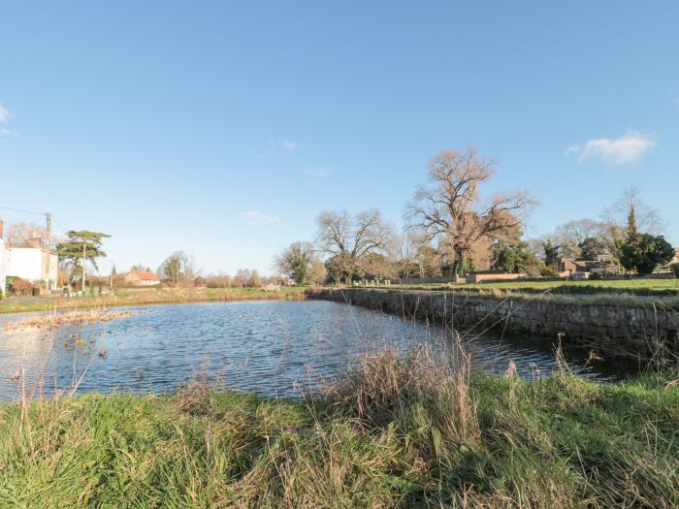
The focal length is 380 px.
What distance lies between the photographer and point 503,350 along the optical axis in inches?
456

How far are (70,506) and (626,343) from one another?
1228 cm

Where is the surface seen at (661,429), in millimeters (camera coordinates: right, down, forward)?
(2722, 1478, 3211)

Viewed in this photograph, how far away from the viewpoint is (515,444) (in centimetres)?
288

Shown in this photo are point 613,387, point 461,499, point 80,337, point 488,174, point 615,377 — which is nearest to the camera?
point 461,499

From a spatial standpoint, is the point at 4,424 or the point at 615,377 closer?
the point at 4,424

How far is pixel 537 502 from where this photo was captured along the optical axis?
7.16 feet

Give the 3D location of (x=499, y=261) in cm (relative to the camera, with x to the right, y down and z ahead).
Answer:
(1893, 81, 4500)

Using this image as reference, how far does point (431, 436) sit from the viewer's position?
3119 millimetres

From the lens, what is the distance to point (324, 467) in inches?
106

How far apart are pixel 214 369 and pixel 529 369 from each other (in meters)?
7.48

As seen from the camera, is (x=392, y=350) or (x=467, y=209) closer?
(x=392, y=350)

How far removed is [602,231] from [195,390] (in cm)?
7272

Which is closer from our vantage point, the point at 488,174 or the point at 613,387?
the point at 613,387

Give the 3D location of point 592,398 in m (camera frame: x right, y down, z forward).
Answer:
(2.86, 1.64, 4.29)

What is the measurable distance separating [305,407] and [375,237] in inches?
1963

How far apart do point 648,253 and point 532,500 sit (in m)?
34.4

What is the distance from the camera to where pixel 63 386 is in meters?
8.07

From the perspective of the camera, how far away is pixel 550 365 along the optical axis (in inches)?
366

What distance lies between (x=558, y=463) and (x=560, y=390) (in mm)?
2434

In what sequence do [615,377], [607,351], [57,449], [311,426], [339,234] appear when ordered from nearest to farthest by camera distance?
[57,449], [311,426], [615,377], [607,351], [339,234]

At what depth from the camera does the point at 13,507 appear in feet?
7.69

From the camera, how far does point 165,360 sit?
10953mm
